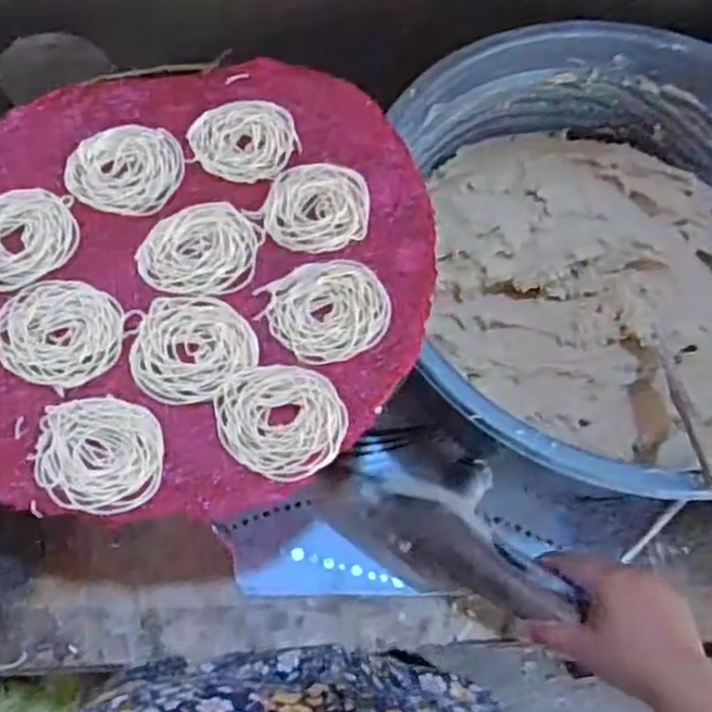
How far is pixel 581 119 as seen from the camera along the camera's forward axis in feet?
2.45

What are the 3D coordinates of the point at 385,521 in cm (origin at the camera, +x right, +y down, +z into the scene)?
(2.2, 12.5, 58.7)

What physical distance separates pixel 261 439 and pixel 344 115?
254 mm

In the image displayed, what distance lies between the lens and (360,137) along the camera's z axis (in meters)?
0.56

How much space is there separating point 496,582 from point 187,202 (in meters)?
0.35

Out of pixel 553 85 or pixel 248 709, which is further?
pixel 553 85

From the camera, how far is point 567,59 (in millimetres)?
695

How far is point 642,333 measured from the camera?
0.62m

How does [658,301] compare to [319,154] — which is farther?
[658,301]

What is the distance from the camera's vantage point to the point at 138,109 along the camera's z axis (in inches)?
22.04

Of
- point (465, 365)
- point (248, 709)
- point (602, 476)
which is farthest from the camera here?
point (465, 365)

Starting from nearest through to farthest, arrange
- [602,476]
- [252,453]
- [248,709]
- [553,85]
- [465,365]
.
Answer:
[248,709] → [252,453] → [602,476] → [465,365] → [553,85]

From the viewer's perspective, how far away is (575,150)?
75.3cm

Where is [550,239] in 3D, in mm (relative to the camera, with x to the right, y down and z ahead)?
(173, -104, 692)

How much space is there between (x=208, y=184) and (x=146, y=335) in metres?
0.13

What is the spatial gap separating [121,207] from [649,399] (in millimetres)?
429

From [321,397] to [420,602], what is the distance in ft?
0.81

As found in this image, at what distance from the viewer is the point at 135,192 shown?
0.53 meters

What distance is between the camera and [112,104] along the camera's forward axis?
0.56 metres

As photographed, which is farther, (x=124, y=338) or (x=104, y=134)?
(x=104, y=134)

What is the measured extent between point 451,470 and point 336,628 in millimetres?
163

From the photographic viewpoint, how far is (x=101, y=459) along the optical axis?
44.4cm

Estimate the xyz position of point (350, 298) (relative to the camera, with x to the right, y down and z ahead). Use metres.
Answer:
(-0.004, -0.038, 0.501)
